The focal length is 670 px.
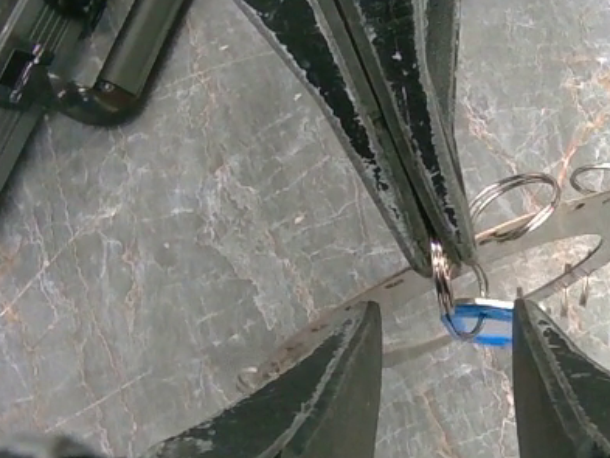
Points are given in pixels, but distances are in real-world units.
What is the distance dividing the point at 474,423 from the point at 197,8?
0.289 metres

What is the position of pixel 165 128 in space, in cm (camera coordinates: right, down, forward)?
(-7.7, -5.8, 41.0)

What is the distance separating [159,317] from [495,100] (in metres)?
0.215

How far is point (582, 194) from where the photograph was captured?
0.329m

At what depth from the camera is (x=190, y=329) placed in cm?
37.2

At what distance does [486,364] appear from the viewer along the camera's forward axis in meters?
0.323

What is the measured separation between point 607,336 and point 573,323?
0.018m

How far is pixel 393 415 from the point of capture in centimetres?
33.0

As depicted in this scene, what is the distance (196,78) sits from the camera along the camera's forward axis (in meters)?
0.413

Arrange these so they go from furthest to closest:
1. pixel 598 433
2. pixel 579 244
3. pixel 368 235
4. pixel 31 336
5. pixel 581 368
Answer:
pixel 31 336
pixel 368 235
pixel 579 244
pixel 581 368
pixel 598 433

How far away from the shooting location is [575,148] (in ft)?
1.109

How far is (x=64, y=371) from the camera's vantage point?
15.21 inches

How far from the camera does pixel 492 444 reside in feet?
1.024

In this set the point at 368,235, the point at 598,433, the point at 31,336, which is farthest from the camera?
the point at 31,336

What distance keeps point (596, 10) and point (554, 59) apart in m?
0.039

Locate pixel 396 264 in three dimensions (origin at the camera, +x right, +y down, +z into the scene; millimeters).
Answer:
(48, 19, 350)

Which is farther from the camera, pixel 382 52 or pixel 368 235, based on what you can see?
pixel 368 235

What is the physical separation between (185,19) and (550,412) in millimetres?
388

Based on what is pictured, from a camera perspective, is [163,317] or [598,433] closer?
[598,433]

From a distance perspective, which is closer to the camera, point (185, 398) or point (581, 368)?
point (581, 368)

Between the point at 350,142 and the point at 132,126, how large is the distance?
0.321 meters

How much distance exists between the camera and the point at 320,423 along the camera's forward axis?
0.088m

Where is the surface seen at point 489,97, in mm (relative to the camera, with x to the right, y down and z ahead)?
(101, -73, 360)
